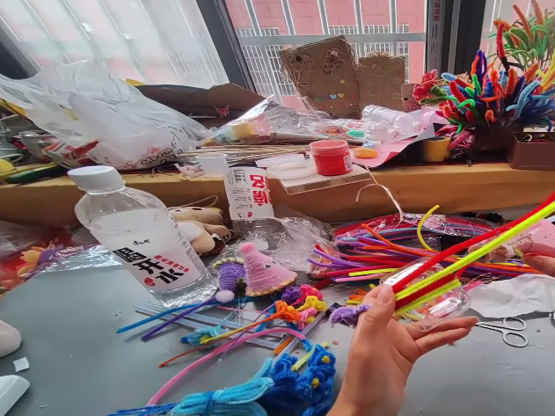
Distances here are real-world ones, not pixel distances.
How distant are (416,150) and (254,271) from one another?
0.404 metres

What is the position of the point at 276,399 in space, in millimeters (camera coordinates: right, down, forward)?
(-5, 209, 229)

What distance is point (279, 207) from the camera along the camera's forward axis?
0.548m

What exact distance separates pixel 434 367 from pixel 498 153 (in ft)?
1.859

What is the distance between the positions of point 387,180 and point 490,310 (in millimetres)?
320

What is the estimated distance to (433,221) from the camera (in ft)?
1.388

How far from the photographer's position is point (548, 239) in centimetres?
16.4

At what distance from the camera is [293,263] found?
417 millimetres

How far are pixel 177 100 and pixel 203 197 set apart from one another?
49.6cm

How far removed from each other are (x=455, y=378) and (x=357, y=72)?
110.2 cm

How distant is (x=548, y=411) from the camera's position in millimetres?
146

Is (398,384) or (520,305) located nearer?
(398,384)

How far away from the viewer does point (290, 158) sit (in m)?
0.535

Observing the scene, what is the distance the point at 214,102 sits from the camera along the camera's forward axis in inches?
36.13

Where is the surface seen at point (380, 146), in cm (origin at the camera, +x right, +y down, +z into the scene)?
(22.1, -19.1, 62.7)

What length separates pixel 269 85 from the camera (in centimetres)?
110.2

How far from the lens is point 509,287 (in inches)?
10.61

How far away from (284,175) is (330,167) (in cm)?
7.4

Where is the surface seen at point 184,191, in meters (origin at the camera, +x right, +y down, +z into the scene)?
(-0.146, -0.035, 0.611)
